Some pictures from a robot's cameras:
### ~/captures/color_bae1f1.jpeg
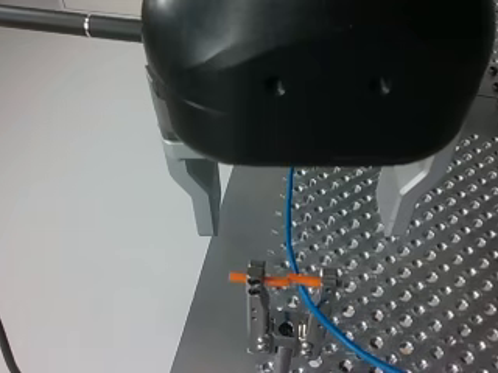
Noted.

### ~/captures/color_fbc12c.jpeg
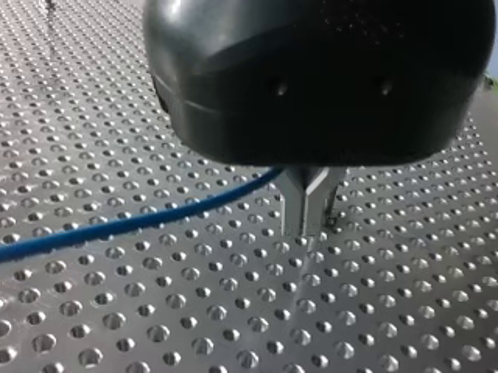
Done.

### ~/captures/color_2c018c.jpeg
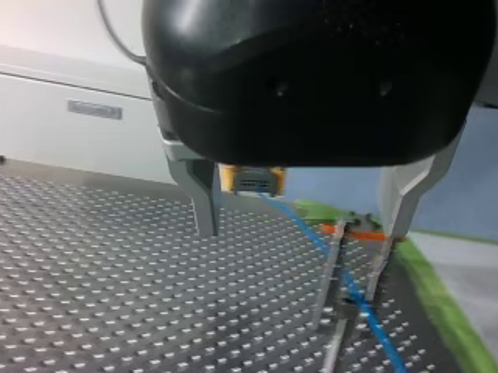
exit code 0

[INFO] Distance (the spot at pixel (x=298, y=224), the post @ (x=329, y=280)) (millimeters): 410
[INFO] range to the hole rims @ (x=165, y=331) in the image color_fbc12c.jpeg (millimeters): 206
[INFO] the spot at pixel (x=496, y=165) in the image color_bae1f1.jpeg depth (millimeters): 431
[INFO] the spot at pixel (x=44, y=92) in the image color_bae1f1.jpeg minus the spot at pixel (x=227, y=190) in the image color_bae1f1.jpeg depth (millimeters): 105
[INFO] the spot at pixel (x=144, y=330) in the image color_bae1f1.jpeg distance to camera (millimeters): 330
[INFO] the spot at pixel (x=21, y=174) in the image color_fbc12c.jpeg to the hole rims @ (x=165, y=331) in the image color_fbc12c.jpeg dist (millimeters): 149
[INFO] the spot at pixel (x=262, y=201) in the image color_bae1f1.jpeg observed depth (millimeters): 404
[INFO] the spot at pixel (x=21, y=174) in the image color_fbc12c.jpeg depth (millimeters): 290
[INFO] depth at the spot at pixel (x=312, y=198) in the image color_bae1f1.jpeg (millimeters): 407
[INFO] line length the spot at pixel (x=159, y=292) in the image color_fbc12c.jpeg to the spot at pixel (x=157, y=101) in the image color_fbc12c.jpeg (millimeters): 226
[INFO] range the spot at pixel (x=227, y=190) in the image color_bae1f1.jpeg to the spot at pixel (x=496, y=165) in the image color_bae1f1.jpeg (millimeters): 249
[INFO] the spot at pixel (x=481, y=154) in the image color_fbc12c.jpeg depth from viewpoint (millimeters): 419
